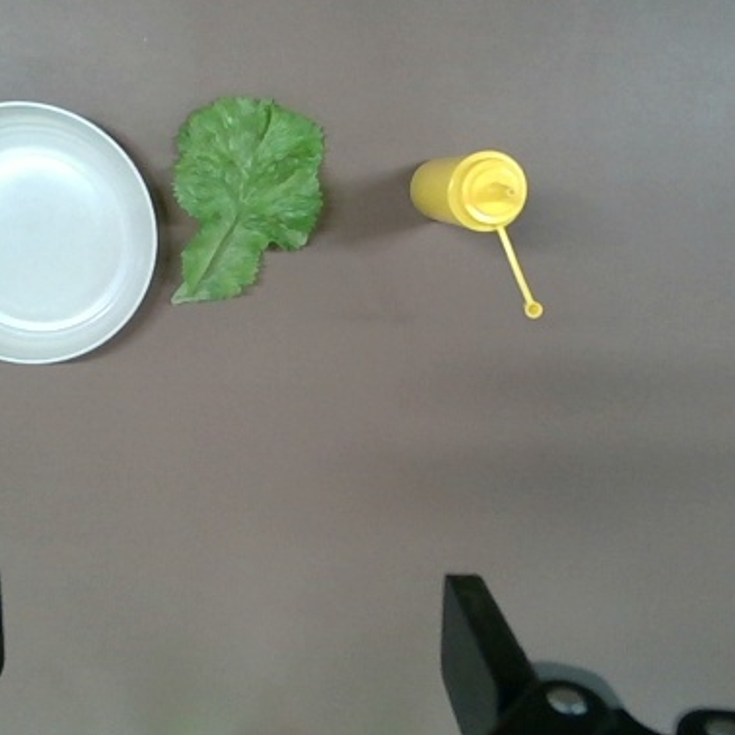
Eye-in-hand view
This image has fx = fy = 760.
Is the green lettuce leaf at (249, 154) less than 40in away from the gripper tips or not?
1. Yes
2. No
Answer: 1
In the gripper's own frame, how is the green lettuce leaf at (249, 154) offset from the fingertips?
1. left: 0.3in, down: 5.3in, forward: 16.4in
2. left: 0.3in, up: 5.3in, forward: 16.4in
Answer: 2
